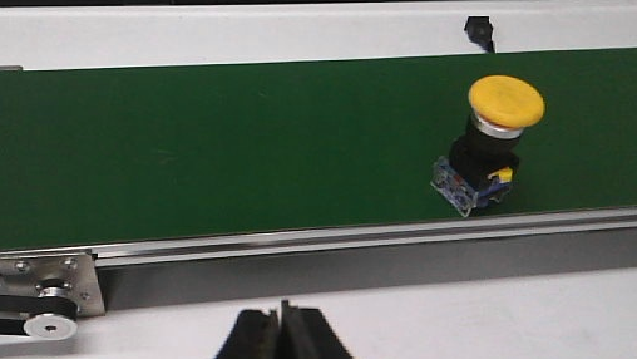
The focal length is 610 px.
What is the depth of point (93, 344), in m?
0.37
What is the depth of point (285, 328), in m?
0.11
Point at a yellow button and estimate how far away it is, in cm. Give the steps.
Location: (505, 101)
Opposite edges: (469, 92), (543, 110)
Size in pixels = √((543 - 469)² + (110 - 92)²) = 76 px
Real size ≈ 3.8 cm
Distance from the camera = focal length × real size / size in pixels = 610 × 3.8 / 76 = 30.5 cm
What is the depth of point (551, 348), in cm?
38.9
